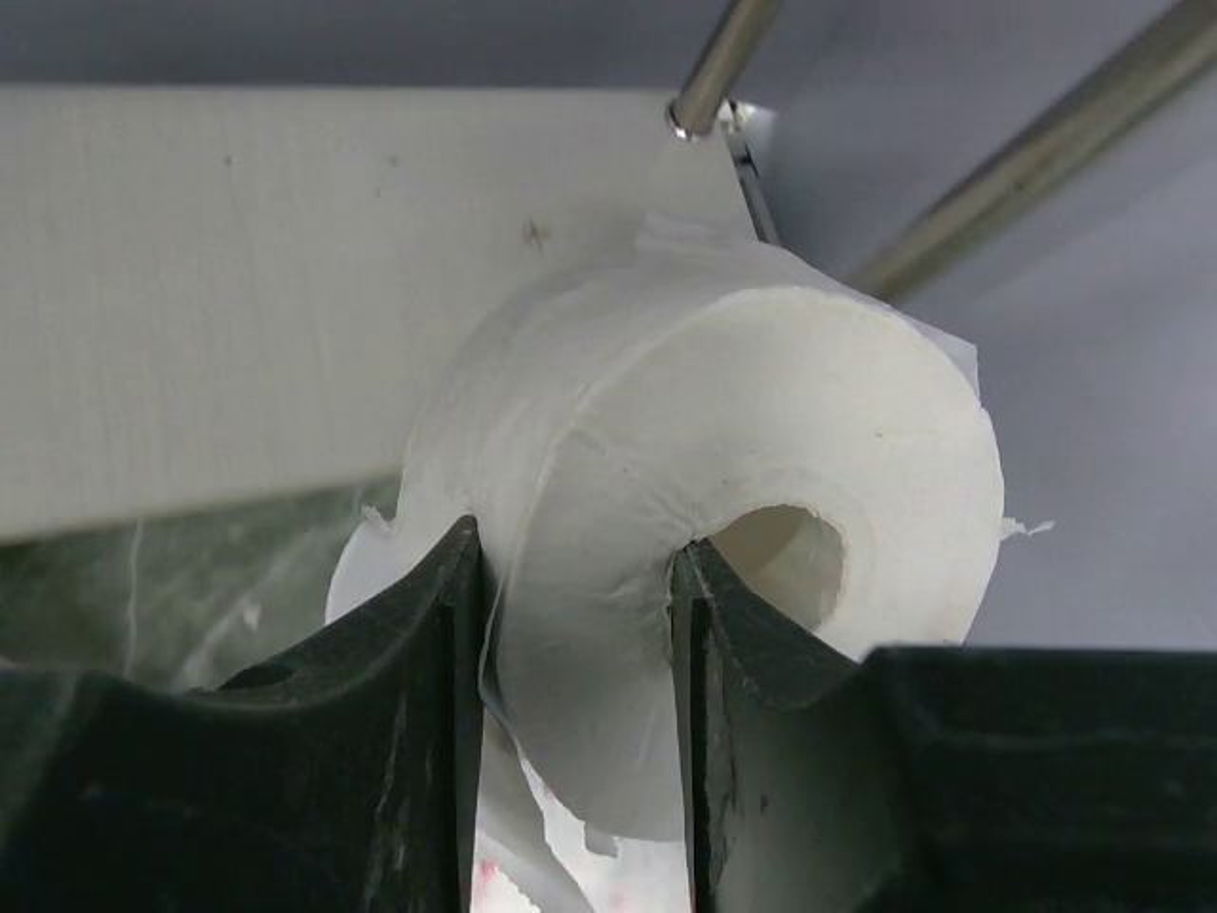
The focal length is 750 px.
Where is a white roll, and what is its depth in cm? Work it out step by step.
Location: (695, 388)
Edge pixels: (514, 733), (869, 301)
Size in the image = √((869 − 514)² + (733 − 301)²) = 559 px
Real size ≈ 9.7 cm
Distance = focal length × real size ÷ size in the image = 750 × 9.7 ÷ 559 = 13.0 cm
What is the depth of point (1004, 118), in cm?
38.0
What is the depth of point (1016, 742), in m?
0.033
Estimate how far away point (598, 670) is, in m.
0.129
